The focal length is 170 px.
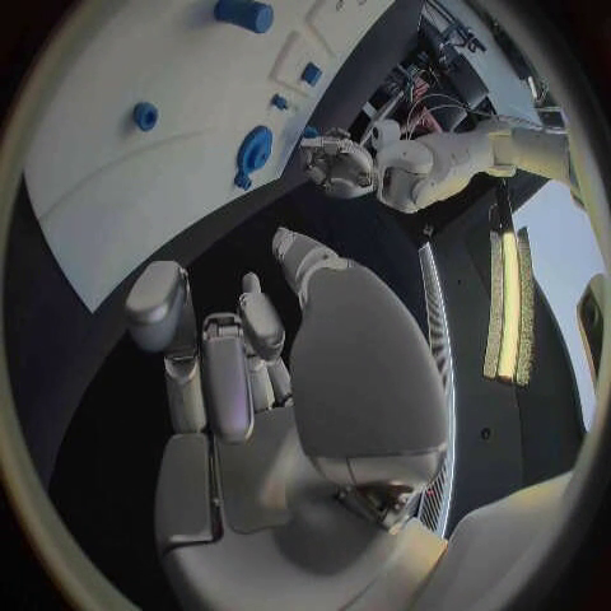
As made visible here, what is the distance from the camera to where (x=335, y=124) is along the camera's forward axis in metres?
0.383

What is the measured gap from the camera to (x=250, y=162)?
0.651 feet

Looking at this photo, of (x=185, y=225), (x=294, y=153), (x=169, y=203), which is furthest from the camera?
(x=294, y=153)

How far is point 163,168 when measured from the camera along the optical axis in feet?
0.329

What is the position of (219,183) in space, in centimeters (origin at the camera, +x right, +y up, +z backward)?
(-11.0, 13.1, -19.3)

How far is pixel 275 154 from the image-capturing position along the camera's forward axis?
0.268 m

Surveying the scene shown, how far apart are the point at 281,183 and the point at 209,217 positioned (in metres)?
0.258

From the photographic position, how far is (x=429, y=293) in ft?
5.967

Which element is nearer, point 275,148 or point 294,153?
point 275,148

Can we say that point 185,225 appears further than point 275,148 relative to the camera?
No

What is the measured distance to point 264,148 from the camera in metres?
0.196

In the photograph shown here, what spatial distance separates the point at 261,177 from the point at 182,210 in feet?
0.580

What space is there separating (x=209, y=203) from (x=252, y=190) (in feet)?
0.411

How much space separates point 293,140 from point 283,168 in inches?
2.75

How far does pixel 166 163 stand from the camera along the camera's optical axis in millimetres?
99

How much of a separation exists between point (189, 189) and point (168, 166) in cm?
4.5

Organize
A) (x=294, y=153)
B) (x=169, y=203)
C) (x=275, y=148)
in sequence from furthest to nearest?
(x=294, y=153) → (x=275, y=148) → (x=169, y=203)

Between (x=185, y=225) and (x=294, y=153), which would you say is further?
(x=294, y=153)

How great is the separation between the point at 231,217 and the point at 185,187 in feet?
0.547

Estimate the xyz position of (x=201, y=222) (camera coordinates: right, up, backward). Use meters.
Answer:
(-0.152, 0.102, -0.224)

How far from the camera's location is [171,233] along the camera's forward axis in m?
0.166

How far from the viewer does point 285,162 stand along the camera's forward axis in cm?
33.0

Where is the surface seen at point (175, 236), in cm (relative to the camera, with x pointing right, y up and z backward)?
(-16.4, 7.2, -17.9)
